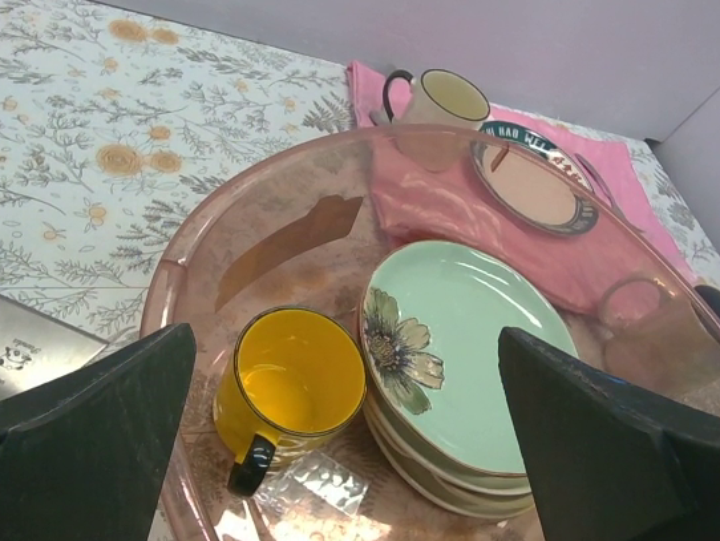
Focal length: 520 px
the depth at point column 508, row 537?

I'd say 410 millimetres.

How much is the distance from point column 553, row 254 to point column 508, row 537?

approx 265 millimetres

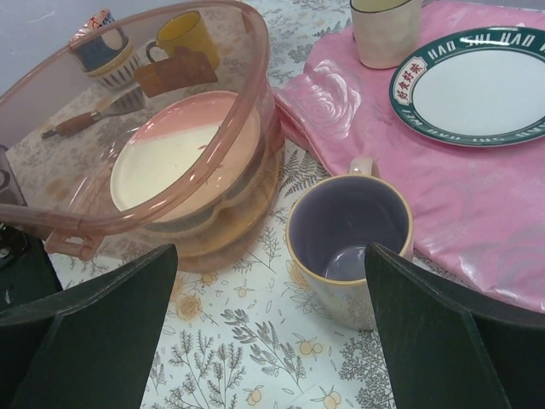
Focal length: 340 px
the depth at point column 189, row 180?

I'd say 238 millimetres.

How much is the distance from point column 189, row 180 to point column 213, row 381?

approx 198 millimetres

